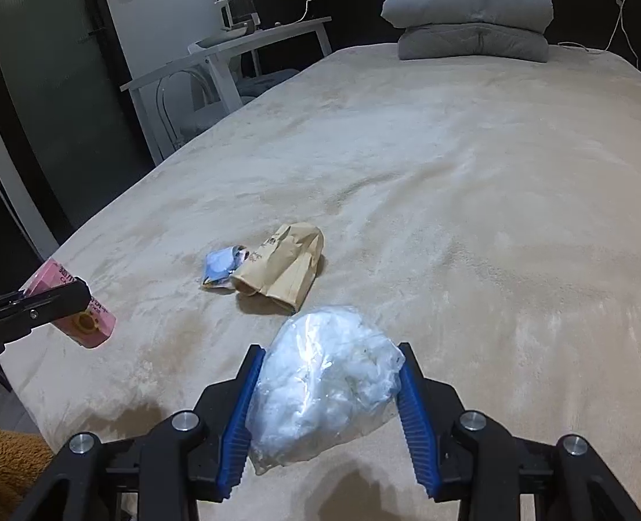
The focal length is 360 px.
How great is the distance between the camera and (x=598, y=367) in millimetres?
191

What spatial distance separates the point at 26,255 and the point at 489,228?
4.461 feet

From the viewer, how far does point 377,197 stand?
415mm

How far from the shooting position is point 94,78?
1.206 metres

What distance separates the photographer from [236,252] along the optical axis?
0.368 meters

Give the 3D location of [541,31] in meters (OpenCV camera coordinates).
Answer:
(0.852, -0.898, 0.972)

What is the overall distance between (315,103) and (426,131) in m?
0.405

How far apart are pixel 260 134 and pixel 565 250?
635mm

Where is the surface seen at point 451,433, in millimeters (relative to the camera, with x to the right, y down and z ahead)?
(31, 41, 73)

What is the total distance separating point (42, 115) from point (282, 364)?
1.582 meters

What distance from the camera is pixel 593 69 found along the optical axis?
823mm

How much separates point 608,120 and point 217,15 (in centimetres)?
216.5

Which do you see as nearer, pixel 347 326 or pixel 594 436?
pixel 347 326

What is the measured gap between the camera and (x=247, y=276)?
304 mm

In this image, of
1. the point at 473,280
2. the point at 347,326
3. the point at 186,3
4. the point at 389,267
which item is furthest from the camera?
the point at 186,3

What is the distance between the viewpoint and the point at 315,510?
18.9cm

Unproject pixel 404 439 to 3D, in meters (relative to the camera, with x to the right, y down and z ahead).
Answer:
(0.054, 0.115, 0.205)

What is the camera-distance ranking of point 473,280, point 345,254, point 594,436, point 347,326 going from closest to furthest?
point 347,326 < point 594,436 < point 473,280 < point 345,254

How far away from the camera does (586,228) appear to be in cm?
29.4

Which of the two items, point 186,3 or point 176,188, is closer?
point 176,188

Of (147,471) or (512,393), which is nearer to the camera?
(147,471)

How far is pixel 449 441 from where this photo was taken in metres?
0.071

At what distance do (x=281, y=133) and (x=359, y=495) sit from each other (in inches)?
26.50
